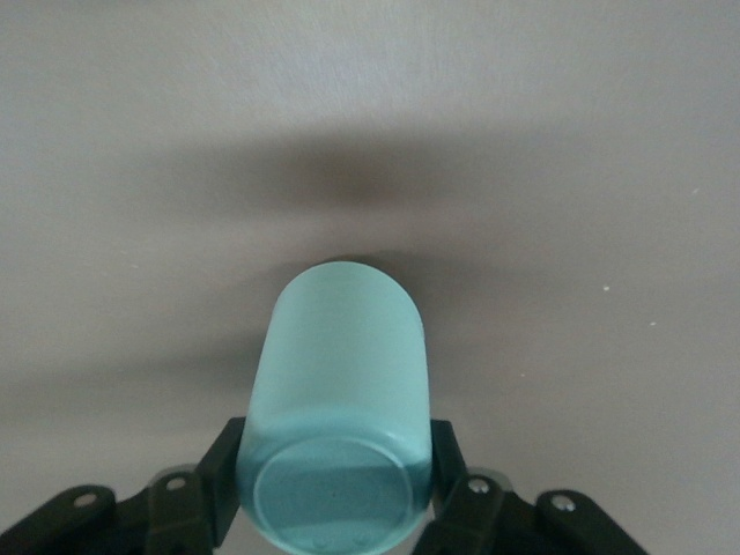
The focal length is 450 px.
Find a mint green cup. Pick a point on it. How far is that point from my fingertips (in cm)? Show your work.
Where the fingertips would meet: at (343, 442), depth ≈ 16.4 cm
Mint green cup: at (335, 457), depth ≈ 12.4 cm
Forward = object depth - fingertip depth = 12.4 - 16.4 = -4.0 cm
Right of the fingertips ≈ 0.1 cm
Down from the fingertips ≈ -1.0 cm
Straight-line distance = √(forward² + right² + down²) = √((-4.0)² + 0.1² + (-1.0)²) = 4.1 cm
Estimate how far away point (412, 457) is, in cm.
12.5
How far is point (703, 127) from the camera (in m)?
0.184
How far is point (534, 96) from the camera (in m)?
0.179
